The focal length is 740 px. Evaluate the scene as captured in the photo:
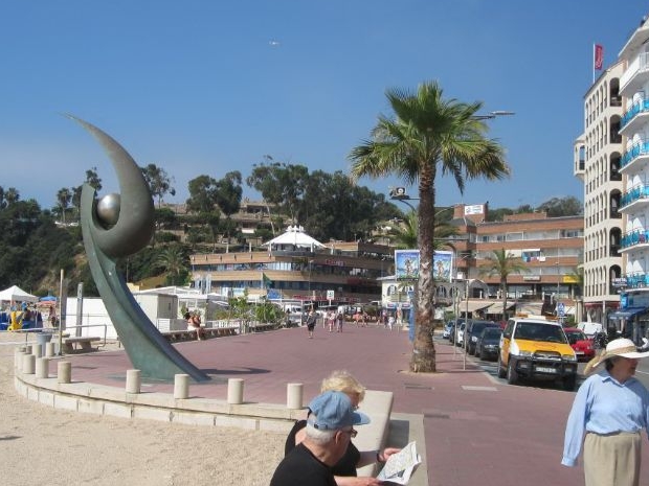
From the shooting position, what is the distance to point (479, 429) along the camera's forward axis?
37.7 ft

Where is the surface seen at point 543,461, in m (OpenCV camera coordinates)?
(2.68, 2.68, 9.09)

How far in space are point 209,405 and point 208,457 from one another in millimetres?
2278

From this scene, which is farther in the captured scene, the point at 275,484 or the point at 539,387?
the point at 539,387

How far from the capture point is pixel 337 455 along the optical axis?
3.38m

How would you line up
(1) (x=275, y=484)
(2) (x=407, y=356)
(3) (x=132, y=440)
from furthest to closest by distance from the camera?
(2) (x=407, y=356) > (3) (x=132, y=440) > (1) (x=275, y=484)

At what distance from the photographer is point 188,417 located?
11420 mm

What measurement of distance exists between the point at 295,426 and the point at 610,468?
7.45ft

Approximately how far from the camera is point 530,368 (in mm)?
19013

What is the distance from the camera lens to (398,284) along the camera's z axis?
50.3 meters

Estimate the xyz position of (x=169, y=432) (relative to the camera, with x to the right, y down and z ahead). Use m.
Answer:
(-2.26, 2.76, 10.78)

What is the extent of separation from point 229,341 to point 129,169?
21096 millimetres

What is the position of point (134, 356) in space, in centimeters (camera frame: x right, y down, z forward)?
(-389, 234, 1516)

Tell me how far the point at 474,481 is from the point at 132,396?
246 inches

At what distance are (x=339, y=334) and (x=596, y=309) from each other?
2977 centimetres

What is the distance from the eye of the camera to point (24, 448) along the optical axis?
963 cm

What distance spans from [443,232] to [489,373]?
87.6 ft

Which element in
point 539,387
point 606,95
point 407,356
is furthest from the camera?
point 606,95

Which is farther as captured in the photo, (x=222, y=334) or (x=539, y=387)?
(x=222, y=334)

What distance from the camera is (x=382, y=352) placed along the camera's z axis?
30.8 metres

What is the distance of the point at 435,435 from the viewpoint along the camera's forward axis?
1070 cm

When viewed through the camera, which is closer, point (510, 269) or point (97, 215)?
point (97, 215)

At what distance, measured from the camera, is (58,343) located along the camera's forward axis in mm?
23362
